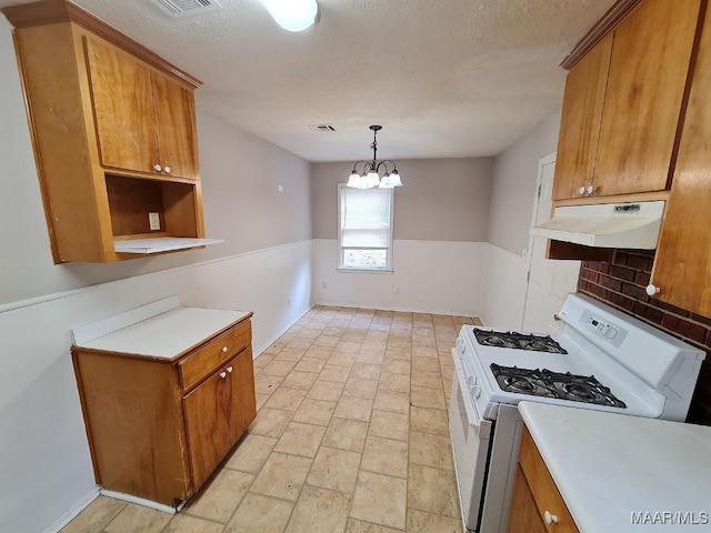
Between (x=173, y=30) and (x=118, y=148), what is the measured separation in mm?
587

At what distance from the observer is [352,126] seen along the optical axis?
277 centimetres

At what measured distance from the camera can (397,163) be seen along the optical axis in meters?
4.54

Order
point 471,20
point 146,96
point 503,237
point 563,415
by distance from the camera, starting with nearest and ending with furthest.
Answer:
1. point 563,415
2. point 471,20
3. point 146,96
4. point 503,237

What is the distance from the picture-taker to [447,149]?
12.5ft

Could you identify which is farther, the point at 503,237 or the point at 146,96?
the point at 503,237

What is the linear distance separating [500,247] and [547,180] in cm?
143

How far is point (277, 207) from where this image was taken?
3680mm

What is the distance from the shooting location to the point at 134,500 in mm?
1632

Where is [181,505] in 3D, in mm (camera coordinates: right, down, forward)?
(-931, 1282, 1603)

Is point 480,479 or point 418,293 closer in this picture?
point 480,479

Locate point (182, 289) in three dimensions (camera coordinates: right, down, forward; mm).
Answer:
(-1289, 170, 2232)

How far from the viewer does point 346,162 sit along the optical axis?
466 cm

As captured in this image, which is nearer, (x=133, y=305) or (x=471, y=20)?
(x=471, y=20)

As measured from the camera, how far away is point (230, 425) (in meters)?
1.87

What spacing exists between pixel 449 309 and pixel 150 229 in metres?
4.08

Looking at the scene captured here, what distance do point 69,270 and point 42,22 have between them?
1057 mm

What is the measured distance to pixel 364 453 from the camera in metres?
1.99

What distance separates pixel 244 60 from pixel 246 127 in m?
1.31

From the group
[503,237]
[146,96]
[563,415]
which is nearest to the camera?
[563,415]

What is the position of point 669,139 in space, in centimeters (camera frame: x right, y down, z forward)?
(97, -39, 92)

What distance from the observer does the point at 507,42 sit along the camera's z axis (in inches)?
55.7

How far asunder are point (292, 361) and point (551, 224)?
8.83ft
